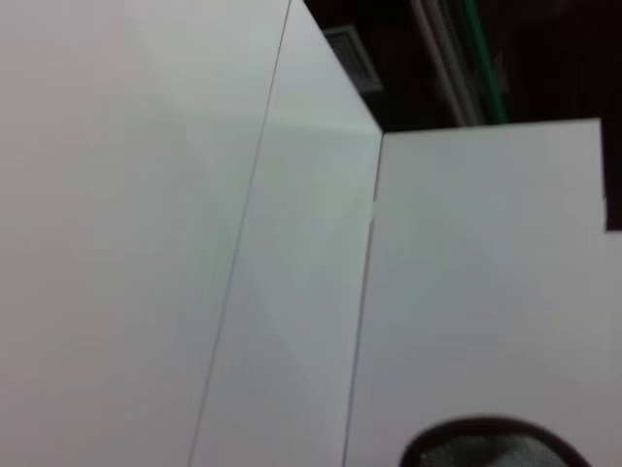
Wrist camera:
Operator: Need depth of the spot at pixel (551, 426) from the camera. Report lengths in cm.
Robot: It's about 85.6 cm away.
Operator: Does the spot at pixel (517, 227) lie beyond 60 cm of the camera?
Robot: yes
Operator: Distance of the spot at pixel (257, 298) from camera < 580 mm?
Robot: no
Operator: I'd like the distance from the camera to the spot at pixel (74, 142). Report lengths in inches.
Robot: It's roughly 19.5 in from the lens.
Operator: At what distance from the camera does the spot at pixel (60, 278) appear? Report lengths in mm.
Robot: Maybe 482 mm.
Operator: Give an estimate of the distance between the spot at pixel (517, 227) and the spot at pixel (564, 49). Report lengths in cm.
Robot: Somewhere around 219.6 cm.
